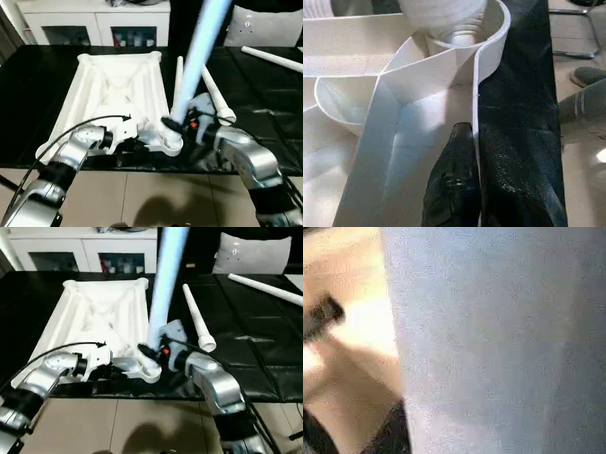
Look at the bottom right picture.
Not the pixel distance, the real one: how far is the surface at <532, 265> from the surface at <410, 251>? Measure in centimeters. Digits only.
1.5
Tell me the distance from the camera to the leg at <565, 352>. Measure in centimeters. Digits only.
4.1
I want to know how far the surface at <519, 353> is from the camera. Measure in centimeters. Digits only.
4.3
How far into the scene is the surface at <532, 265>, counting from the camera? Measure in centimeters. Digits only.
3.8
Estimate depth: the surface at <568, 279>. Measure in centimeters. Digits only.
3.8
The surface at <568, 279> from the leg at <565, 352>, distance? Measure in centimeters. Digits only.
0.8
